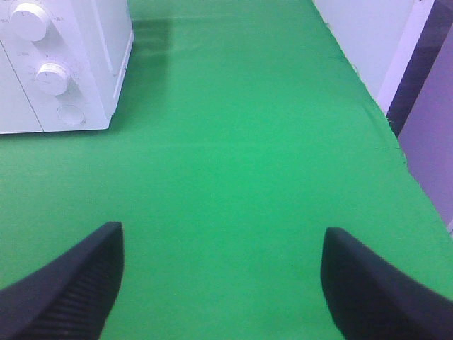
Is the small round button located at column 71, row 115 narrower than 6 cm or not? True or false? true
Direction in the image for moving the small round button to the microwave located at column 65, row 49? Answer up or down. up
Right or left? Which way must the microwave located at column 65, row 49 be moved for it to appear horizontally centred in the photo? right
